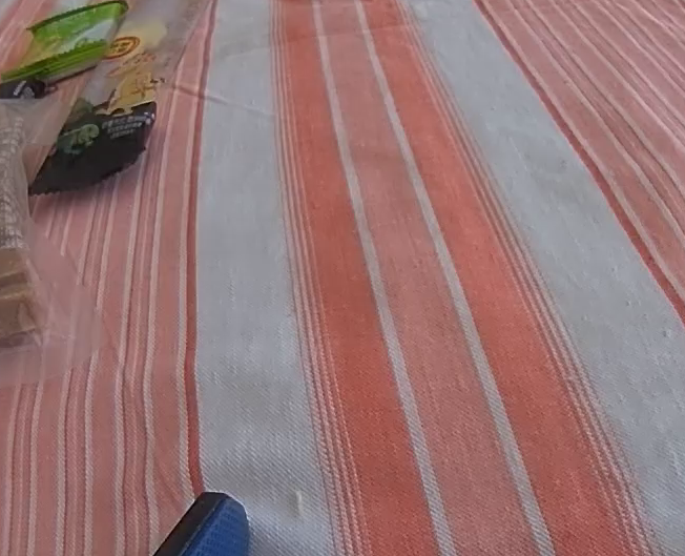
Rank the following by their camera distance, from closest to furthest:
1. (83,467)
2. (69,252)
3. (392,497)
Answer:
1. (392,497)
2. (83,467)
3. (69,252)

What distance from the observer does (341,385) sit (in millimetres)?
140

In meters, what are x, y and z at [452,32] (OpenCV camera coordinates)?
(0.038, -0.094, 0.231)

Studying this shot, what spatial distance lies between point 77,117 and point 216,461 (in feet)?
0.481

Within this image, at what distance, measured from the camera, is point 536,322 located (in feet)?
0.457

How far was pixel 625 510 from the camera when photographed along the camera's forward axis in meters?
0.107

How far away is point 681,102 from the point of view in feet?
0.595

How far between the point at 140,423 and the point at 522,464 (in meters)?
0.087

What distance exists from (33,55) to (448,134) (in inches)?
8.82

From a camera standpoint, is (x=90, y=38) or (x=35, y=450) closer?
(x=35, y=450)

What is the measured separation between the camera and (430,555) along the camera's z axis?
11.1cm

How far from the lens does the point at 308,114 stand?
0.690 feet

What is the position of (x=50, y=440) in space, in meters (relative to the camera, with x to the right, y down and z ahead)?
(-0.074, 0.038, 0.146)

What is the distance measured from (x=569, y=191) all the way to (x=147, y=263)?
0.388ft

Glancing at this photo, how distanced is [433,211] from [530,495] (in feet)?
0.265

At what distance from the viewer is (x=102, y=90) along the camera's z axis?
0.226 meters

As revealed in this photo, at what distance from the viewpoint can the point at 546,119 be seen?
18.6cm

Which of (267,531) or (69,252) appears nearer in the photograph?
(267,531)

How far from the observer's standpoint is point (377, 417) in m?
0.133

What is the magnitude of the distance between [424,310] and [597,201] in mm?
56

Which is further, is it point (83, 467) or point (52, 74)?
point (52, 74)

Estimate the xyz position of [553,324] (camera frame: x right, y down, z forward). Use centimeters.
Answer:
(4.6, 1.0, 13.8)

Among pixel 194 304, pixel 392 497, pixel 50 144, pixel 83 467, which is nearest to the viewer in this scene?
pixel 392 497
